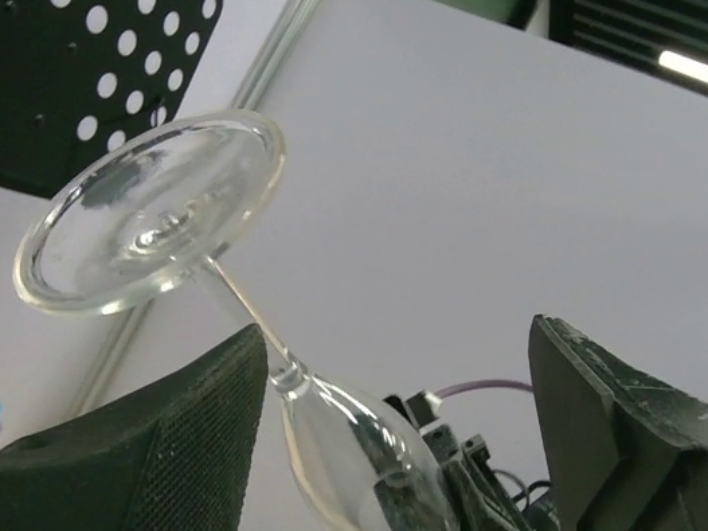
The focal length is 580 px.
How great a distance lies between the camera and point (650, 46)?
267.4 cm

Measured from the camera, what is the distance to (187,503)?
9.6 cm

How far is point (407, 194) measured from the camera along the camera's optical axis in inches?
35.18

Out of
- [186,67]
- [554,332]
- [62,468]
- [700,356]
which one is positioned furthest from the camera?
[700,356]

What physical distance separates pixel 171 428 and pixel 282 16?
997mm

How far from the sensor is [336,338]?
903 mm

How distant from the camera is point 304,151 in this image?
96.0cm

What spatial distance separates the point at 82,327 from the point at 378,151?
0.54 metres

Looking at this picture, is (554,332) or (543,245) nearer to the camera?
(554,332)

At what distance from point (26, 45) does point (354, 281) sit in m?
0.55

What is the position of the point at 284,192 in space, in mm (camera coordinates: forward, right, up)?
(963, -111, 119)

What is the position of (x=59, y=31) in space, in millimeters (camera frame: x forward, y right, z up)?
(477, -232, 186)

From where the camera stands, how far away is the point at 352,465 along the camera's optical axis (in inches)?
8.34

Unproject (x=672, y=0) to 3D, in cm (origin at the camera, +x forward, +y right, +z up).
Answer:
(235.5, 137.5, 114.4)

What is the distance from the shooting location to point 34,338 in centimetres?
87.5

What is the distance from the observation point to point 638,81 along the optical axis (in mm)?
799

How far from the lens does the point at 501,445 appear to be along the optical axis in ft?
2.60

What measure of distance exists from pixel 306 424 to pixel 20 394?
84.9cm

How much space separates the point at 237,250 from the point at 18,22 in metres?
0.56

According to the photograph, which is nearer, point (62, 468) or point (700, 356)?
point (62, 468)

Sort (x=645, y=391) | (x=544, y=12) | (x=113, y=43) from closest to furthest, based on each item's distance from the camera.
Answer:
(x=645, y=391) → (x=113, y=43) → (x=544, y=12)

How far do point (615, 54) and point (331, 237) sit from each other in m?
2.59

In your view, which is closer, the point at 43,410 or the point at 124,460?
the point at 124,460
